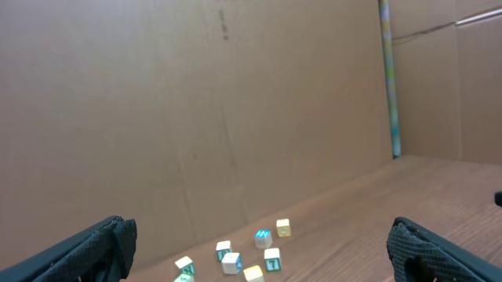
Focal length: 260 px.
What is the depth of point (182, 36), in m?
0.612
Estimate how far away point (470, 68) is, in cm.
80.5
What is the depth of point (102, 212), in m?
0.563
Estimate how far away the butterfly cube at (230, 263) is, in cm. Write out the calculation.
Real size ≈ 4.1 cm
Edges: (222, 263), (241, 263)
Size in pixels = 241 - 222 = 19 px
Depth = focal length · real size / size in pixels = 260 · 4.1 / 19 = 56.1 cm
